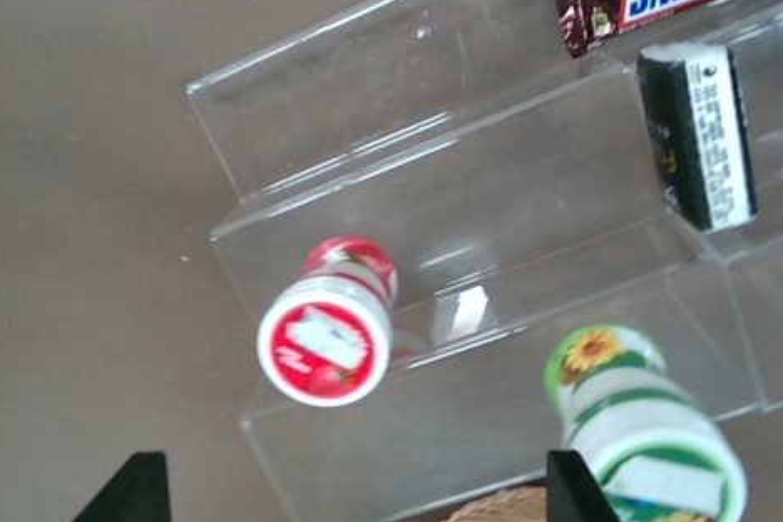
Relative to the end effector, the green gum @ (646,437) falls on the right.
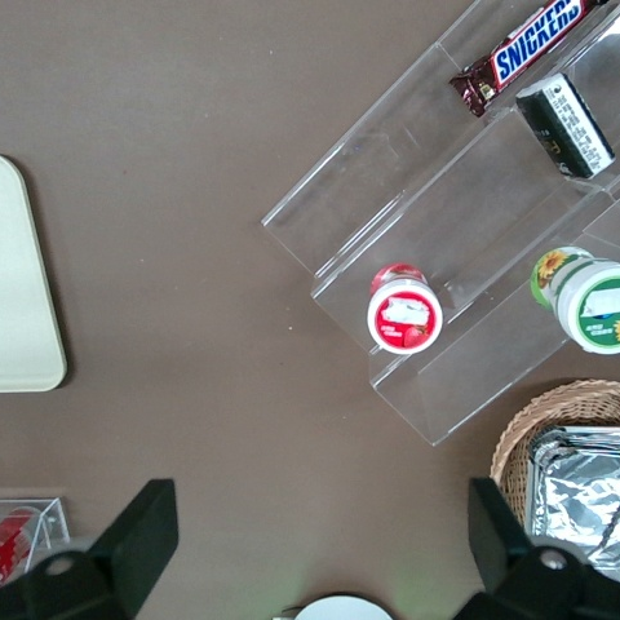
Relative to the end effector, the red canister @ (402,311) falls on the right.
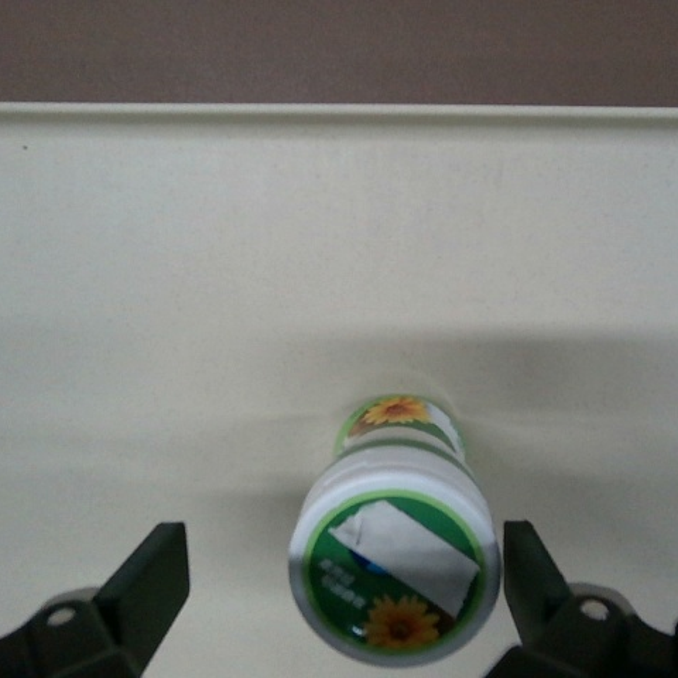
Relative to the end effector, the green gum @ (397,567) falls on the right.
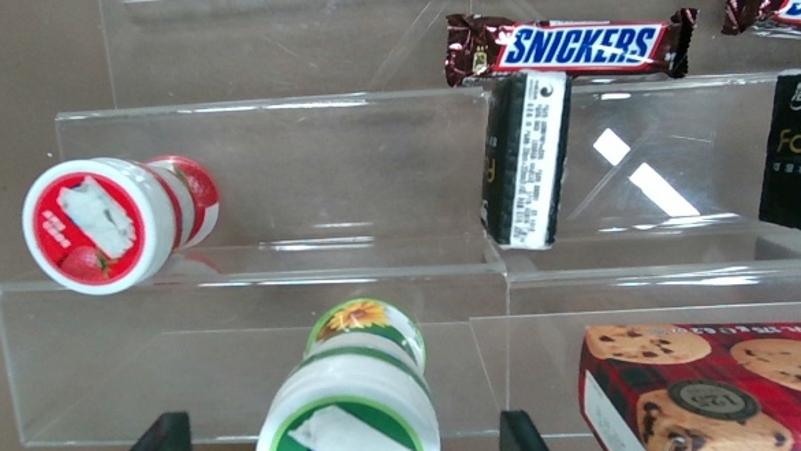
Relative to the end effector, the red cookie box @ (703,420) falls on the right.
